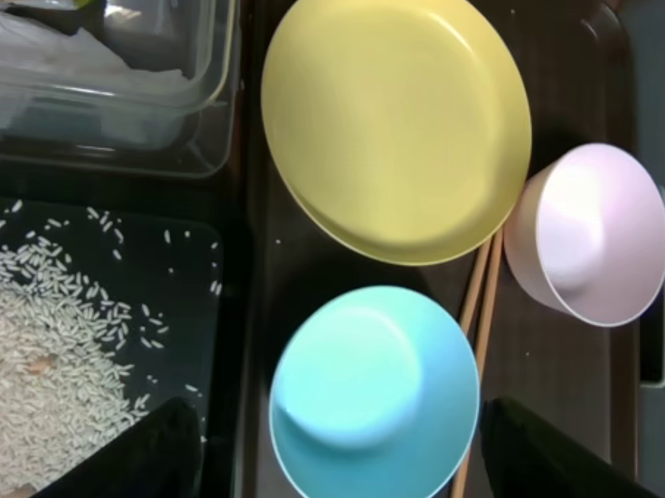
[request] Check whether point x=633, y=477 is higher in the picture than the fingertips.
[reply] no
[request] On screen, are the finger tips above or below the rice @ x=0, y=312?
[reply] below
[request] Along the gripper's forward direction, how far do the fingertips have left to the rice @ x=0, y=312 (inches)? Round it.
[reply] approximately 5 in
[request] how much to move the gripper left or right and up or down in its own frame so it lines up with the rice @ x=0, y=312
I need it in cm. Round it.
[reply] 16 cm left, 5 cm down
